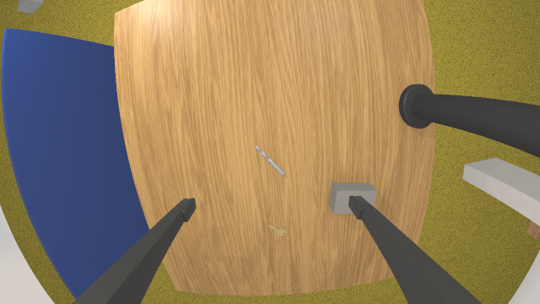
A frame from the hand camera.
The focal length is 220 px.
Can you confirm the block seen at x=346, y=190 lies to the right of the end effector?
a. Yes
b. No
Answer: a
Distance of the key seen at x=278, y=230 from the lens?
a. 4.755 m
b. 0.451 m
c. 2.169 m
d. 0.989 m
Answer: b
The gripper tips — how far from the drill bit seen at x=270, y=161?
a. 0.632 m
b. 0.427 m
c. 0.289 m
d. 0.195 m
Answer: c
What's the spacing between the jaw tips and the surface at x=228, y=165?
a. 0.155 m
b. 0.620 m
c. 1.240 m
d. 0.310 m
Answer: d
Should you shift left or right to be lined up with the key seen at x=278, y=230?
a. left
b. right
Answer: b
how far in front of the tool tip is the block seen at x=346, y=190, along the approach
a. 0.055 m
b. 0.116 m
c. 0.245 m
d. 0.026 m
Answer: c
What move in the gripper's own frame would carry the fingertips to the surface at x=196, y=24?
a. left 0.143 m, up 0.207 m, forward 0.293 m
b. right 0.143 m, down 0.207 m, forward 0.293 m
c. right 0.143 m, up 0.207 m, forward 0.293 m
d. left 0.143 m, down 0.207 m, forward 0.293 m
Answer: a
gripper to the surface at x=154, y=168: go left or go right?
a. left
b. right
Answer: a
